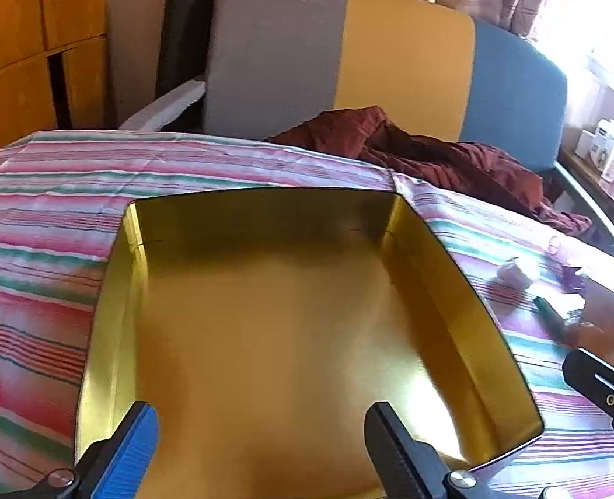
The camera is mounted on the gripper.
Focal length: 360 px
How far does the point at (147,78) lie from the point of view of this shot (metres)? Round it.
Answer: Around 1.19 metres.
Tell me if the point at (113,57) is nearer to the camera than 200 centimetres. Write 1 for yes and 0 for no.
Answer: 1
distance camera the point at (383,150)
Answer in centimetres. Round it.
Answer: Roughly 67 centimetres.
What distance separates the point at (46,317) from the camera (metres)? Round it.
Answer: Roughly 0.25 metres from the viewpoint.
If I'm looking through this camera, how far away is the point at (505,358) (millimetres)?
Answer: Estimated at 218 millimetres.
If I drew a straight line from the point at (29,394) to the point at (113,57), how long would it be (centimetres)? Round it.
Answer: Somewhere around 141 centimetres.
